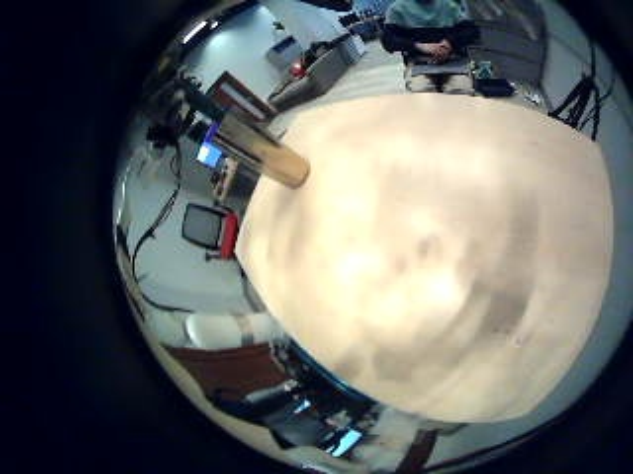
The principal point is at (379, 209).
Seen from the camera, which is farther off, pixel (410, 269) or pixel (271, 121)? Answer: I think pixel (271, 121).
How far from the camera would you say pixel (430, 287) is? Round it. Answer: It's 0.22 m away.
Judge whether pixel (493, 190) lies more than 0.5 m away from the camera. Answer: No.
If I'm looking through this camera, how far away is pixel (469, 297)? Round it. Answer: 0.19 m.
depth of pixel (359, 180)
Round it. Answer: Approximately 0.33 m.
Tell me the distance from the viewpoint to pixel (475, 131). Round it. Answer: 0.27 m from the camera.
